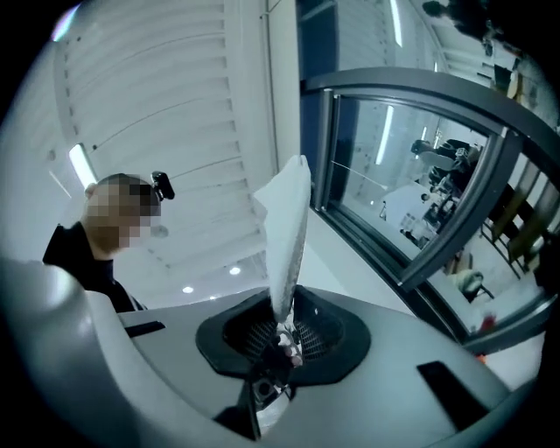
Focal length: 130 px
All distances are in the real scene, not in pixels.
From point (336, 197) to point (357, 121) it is 0.6 m.
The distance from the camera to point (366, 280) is 0.7 m.
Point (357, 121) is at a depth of 0.6 m.
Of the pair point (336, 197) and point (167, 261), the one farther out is point (167, 261).
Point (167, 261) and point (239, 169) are 2.0 m apart.
